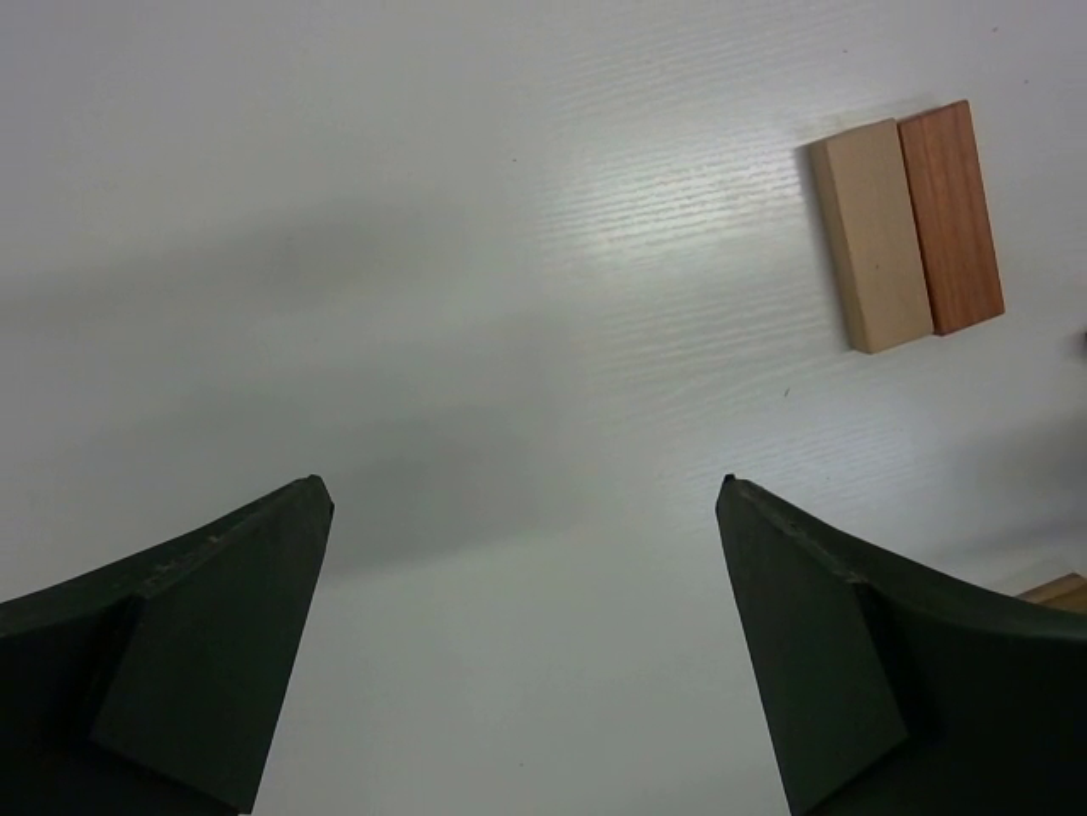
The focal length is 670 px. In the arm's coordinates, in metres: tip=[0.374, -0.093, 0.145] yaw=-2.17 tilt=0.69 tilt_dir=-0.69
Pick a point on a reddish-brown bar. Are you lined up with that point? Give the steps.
Reddish-brown bar: at (938, 136)
Where the gripper would land if lowered vertically: (509, 394)
Offset right in the image ≈ 0.169 m
Offset up in the image ≈ 0.101 m
Image right, in the arm's axes = (cos(yaw), sin(yaw)) = (cos(-2.17), sin(-2.17)) = (-0.564, -0.826)
Image up, in the arm's axes = (-sin(yaw), cos(yaw)) = (0.826, -0.564)
Move = offset right × image right + offset up × image up = 0.169 × (-0.564, -0.826) + 0.101 × (0.826, -0.564) = (-0.012, -0.197) m
Goal = tip + move = (0.374, -0.093) + (-0.012, -0.197) = (0.362, -0.290) m
Length of the move = √((-0.012)² + (-0.197)²) = 0.197 m
Lined up (within 0.02 m)? 0.197 ≥ 0.02, so no
